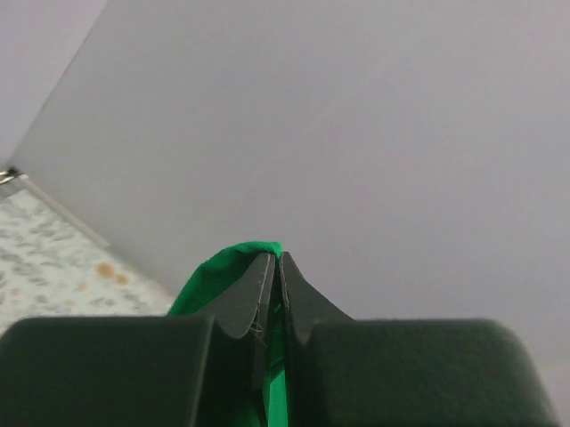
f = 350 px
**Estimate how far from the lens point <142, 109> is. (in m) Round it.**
around 0.64 m

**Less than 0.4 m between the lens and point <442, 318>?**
no

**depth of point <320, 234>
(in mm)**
around 732 mm

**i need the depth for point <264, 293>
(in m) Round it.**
around 0.10 m

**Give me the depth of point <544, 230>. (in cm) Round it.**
around 66 cm

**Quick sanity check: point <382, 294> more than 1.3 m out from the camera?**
no

